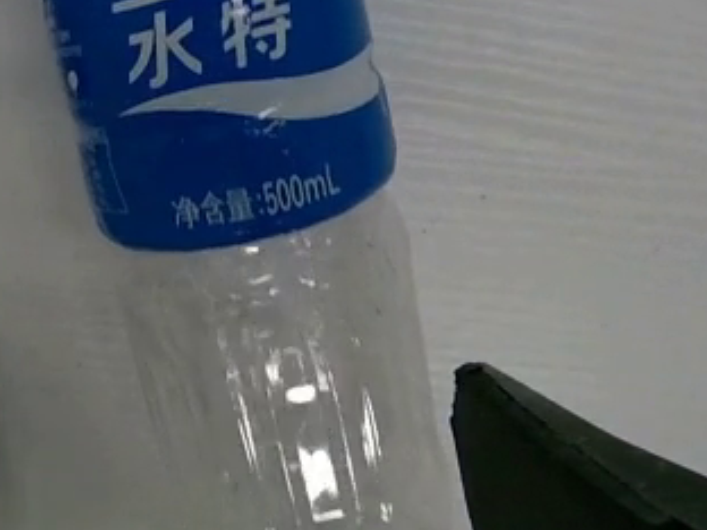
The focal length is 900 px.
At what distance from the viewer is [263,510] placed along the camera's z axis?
254 millimetres

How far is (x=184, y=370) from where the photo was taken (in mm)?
237

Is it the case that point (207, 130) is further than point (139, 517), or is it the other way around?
point (139, 517)

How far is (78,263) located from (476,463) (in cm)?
12.8

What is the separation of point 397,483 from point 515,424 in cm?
14.2

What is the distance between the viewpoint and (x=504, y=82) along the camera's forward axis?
0.730ft

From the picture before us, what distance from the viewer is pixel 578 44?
0.222m

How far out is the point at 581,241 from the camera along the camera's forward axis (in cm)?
23.8

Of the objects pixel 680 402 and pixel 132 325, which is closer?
pixel 132 325

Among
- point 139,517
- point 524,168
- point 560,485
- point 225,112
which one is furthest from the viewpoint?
point 139,517

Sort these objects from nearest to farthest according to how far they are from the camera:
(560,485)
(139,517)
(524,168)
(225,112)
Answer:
1. (560,485)
2. (225,112)
3. (524,168)
4. (139,517)

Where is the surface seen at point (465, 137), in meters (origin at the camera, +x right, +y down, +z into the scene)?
(0.027, -0.031, 0.225)

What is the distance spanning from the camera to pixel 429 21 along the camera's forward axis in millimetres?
215

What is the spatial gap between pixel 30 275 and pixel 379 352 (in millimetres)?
94

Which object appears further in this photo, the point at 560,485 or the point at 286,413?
the point at 286,413

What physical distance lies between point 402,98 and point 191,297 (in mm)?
73

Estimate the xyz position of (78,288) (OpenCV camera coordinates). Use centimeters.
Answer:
(-7.2, 0.6, 22.6)

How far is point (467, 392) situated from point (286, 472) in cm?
12.0

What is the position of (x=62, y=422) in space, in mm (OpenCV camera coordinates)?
(-80, 43, 238)

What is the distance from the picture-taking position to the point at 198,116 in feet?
0.510

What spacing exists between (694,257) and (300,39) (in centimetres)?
13.4

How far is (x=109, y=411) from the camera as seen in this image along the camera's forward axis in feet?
0.783

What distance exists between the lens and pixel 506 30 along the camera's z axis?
21.8 cm
